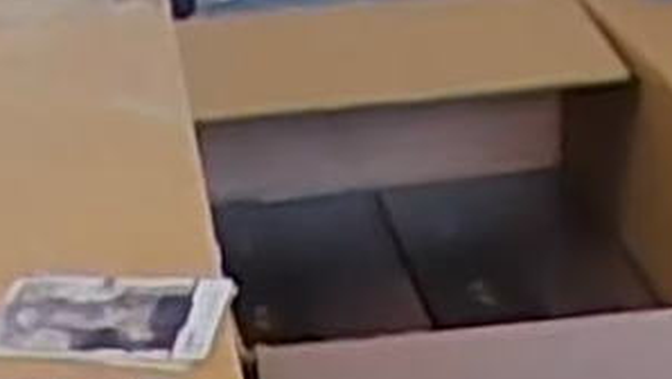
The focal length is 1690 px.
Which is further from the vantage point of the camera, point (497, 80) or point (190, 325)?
point (497, 80)

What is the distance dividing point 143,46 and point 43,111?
0.138 m

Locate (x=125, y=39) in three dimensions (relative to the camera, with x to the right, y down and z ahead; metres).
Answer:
(-0.131, -0.093, 1.060)

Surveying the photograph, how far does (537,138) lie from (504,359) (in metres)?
0.601

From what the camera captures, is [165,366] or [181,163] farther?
[181,163]

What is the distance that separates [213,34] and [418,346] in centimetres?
38.9

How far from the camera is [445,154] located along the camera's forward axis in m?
1.639

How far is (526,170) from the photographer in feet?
5.450

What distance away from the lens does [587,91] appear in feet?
4.760

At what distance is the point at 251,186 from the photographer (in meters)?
1.670

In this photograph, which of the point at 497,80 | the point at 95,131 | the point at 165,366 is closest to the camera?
the point at 165,366

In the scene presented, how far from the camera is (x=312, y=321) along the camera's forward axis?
1646mm

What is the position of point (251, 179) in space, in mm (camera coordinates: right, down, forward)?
(-82, -10, 1644)

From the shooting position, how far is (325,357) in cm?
103.4

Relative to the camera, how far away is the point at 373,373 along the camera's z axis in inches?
40.69

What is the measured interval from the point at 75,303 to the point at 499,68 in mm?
739

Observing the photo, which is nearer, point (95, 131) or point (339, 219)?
point (95, 131)

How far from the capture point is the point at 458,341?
1.033 metres

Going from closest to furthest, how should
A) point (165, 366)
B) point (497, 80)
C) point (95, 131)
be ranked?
point (165, 366) < point (95, 131) < point (497, 80)

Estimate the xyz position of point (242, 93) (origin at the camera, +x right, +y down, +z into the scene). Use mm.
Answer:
(-77, -79, 1395)

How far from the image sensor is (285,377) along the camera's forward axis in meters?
1.041

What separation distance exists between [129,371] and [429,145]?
92.6 centimetres

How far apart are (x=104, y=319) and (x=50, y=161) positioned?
24.8 cm
